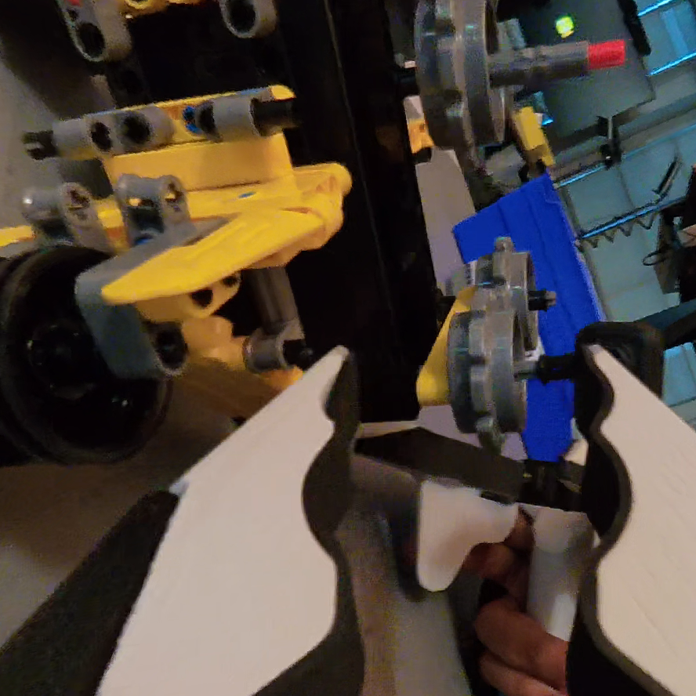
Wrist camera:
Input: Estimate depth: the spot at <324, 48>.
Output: Roughly 13.9 cm
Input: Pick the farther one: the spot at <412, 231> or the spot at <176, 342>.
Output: The spot at <412, 231>
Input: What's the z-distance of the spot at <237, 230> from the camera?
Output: Roughly 11.9 cm
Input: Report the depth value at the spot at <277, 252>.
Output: Roughly 12.3 cm
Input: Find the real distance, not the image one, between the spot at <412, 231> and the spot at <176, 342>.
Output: Roughly 6.8 cm
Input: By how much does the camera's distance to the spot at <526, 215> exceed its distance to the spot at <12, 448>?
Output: Roughly 46.7 cm
